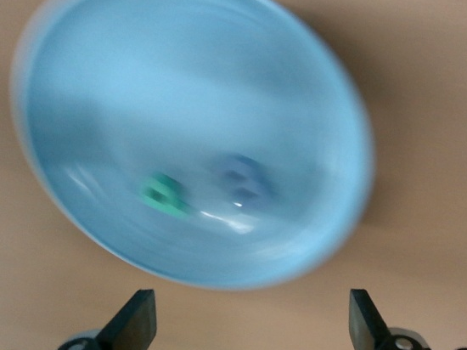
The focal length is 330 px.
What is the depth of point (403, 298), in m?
0.265
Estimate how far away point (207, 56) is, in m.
0.178
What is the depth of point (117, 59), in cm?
18.2
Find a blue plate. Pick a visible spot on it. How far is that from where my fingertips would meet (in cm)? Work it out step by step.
Where the fingertips would meet: pixel (253, 296), depth ≈ 16.4 cm
Blue plate: pixel (102, 74), depth ≈ 18.7 cm
Ahead = object depth - fingertip depth = 18.7 - 16.4 = 2.3 cm
Right of the fingertips ≈ -8.8 cm
Down from the fingertips ≈ -11.8 cm
Straight-line distance = sqrt(ahead^2 + right^2 + down^2) = sqrt(2.3^2 + (-8.8)^2 + (-11.8)^2) = 14.9 cm
